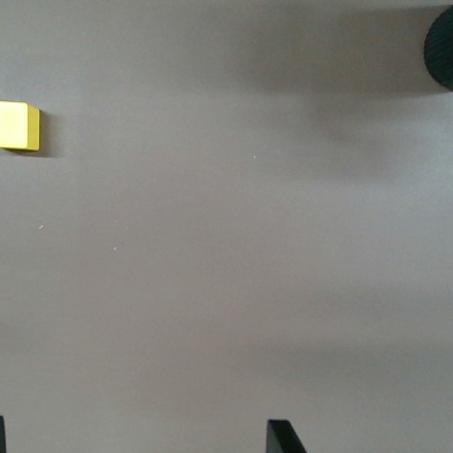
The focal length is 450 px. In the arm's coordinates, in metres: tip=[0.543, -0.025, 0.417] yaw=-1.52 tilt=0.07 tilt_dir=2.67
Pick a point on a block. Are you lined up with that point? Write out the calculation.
Block: at (12, 125)
Spot straight below the gripper: (168, 258)
Gap right in the image ≈ -0.175 m
Gap up in the image ≈ 0.161 m
Image right, in the arm's axes = (cos(yaw), sin(yaw)) = (cos(-1.52), sin(-1.52)) = (0.051, -0.999)
Image up, in the arm's axes = (-sin(yaw), cos(yaw)) = (0.999, 0.051)
Move = gap right × image right + gap up × image up = -0.175 × (0.051, -0.999) + 0.161 × (0.999, 0.051) = (0.152, 0.183) m
Goal = tip + move = (0.543, -0.025) + (0.152, 0.183) = (0.695, 0.158) m
Distance to move = √(0.152² + 0.183²) = 0.238 m
Lined up (within 0.02 m)? 0.238 ≥ 0.02, so no
